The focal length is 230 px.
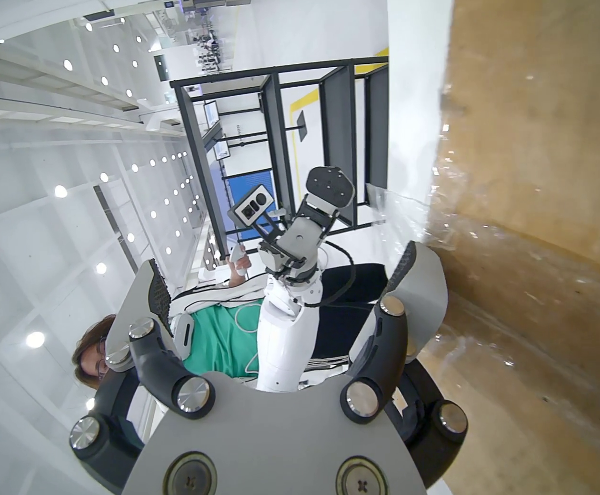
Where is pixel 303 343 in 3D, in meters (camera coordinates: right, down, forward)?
(0.000, 0.175, 0.411)

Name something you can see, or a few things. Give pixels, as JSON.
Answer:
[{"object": "box", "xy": [517, 225]}]

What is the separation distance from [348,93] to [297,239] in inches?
41.27

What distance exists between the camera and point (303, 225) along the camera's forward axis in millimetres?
286

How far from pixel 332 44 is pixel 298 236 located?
2051mm

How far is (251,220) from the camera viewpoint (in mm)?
319

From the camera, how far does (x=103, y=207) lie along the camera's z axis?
353.5cm

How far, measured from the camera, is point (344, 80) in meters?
1.037

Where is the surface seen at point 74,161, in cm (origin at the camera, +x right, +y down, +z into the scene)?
(-334.8, -126.6, 304.3)

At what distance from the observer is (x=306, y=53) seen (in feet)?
6.621

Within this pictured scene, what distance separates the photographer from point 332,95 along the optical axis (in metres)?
1.182

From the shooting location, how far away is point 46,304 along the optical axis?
2453 mm

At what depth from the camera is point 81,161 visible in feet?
10.416
